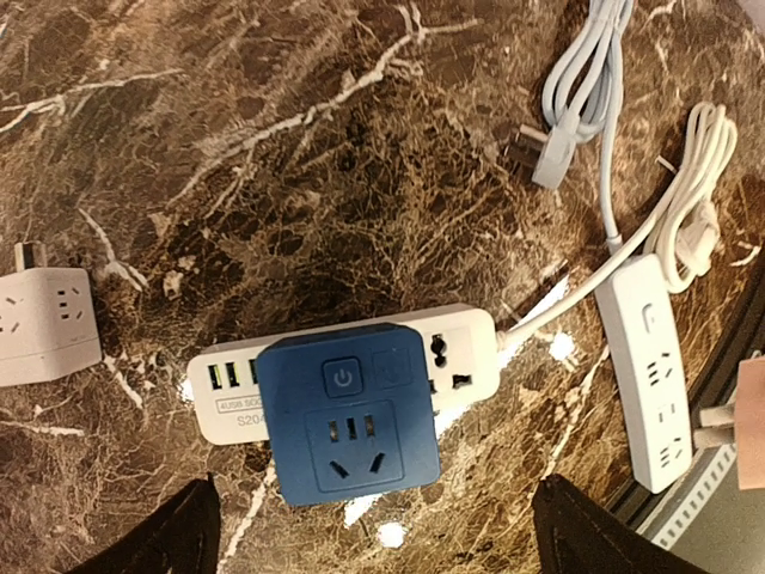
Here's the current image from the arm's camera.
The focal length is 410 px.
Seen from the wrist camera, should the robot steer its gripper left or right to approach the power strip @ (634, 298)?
Right
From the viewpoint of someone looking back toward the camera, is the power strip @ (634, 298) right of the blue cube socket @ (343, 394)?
No
